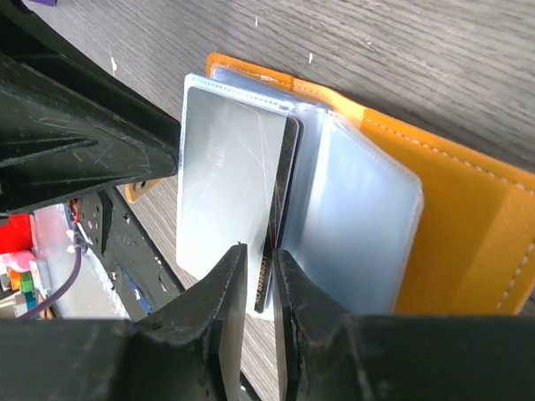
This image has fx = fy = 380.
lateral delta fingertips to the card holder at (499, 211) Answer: 2.3 in right.
